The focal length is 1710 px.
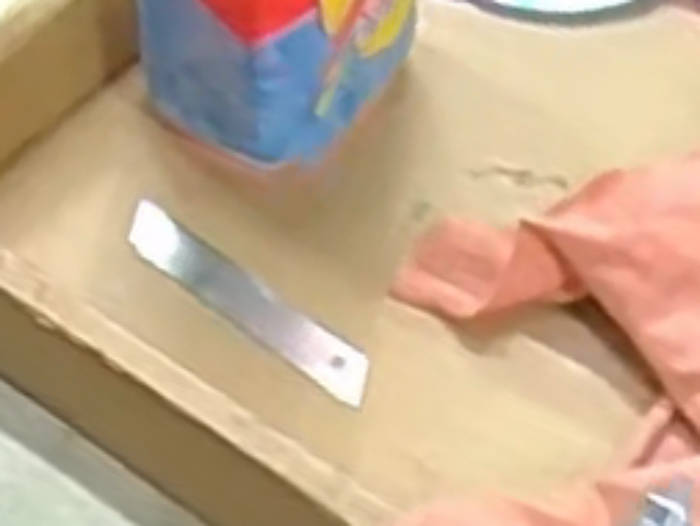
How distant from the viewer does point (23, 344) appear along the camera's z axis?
47.4 centimetres

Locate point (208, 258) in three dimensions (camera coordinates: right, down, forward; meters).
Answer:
(-0.046, -0.001, 0.556)

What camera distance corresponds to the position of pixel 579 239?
20.46 inches

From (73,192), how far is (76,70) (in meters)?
0.045

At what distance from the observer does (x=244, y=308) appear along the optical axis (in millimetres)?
545

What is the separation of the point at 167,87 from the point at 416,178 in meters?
0.089

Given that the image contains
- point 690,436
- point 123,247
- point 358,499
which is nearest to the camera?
point 358,499

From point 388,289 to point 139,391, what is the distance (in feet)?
0.375

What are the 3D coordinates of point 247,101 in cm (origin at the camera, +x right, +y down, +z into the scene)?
(-3.3, -5.2, 54.9)

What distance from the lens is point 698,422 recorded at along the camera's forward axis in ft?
1.640

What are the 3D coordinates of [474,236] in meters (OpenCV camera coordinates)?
(0.039, -0.008, 0.531)

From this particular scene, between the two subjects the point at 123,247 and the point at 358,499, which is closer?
the point at 358,499

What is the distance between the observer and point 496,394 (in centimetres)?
52.1

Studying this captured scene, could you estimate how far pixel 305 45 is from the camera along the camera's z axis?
528 mm

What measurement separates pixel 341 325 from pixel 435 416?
46 millimetres

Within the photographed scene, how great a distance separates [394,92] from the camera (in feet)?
1.969

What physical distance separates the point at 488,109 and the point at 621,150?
48 mm

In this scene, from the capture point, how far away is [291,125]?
1.829ft

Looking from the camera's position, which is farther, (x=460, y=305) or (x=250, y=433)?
(x=460, y=305)

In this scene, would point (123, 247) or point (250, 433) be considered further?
point (123, 247)

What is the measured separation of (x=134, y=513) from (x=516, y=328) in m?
0.131

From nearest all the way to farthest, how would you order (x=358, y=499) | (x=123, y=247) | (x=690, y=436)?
(x=358, y=499), (x=690, y=436), (x=123, y=247)

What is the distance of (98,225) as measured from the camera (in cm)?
56.3
